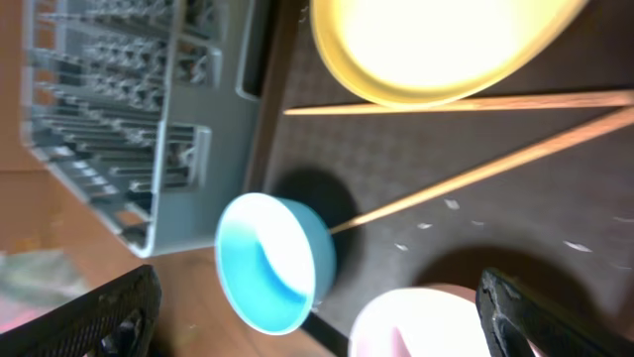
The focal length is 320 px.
How far does the blue bowl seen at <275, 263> sit to either side of the jaws (metres)? Leave out the unit. Use signs: + is left.
0.040
By how much should the gripper move forward to bring its tips level with the wooden chopstick seen at <612, 98> (metres)? Leave out the unit.
0.098
How far should you strafe to line up with the wooden chopstick seen at <612, 98> (metres)? Leave out the unit. Positive means left.
-0.155
How far ahead of the fingertips is the blue bowl, measured along the gripper's pointing direction (metres)? Leave out the unit.
0.187
